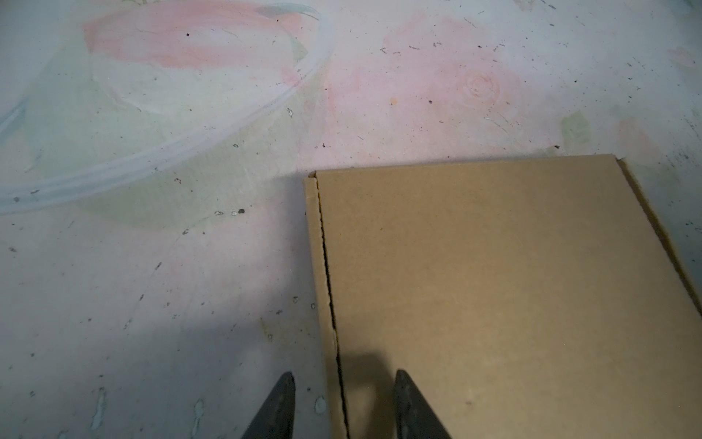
Q: How far is the cardboard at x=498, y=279 displaced sideways from the gripper fingers (centimetres)? No need to be exact. Leave out the unit. Positive means left.
A: -8
Q: How far ahead along the tool axis is the cardboard from the TCP (centimetres)? No need to be exact. Leave out the unit.
A: 4
